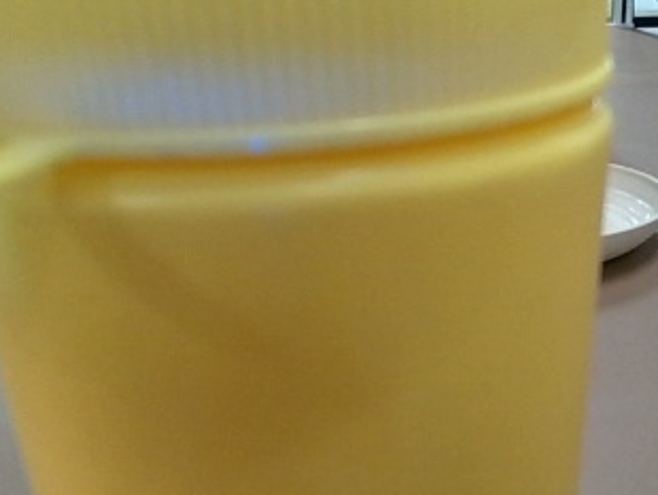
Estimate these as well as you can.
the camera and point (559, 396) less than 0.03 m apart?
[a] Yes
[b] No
[b]
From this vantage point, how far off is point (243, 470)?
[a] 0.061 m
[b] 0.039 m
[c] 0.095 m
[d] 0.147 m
[a]
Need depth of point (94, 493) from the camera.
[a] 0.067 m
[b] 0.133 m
[a]
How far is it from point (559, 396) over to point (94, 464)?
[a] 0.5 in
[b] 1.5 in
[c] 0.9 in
[b]
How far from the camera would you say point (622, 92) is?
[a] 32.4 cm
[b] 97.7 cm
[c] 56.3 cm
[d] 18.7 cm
[b]
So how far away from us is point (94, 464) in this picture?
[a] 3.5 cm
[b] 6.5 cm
[b]
